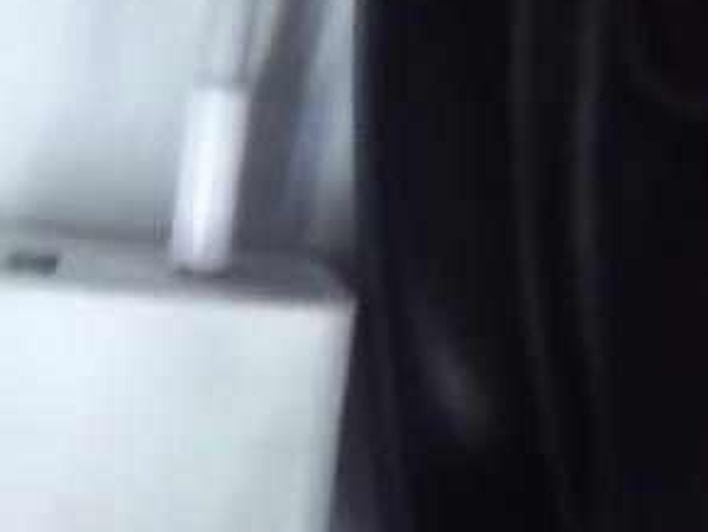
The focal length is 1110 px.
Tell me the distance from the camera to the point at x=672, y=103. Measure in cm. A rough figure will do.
In this image, the depth of the point at x=672, y=103 is roughly 10 cm.
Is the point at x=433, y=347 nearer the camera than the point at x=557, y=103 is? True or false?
False.
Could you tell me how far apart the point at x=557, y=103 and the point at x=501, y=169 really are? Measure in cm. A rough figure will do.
From the point at x=557, y=103 to the point at x=501, y=169 it is 3 cm.
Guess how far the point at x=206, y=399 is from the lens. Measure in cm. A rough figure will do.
Along the camera's viewing axis, the point at x=206, y=399 is 10 cm out.
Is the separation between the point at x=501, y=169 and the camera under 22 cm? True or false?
True.
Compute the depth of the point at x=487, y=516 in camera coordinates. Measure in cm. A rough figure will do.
The point at x=487, y=516 has a depth from the camera of 11 cm.
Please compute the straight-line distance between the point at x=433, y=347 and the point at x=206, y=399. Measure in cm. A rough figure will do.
The straight-line distance between the point at x=433, y=347 and the point at x=206, y=399 is 2 cm.
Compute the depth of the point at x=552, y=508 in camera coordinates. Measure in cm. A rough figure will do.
The point at x=552, y=508 has a depth from the camera of 11 cm.
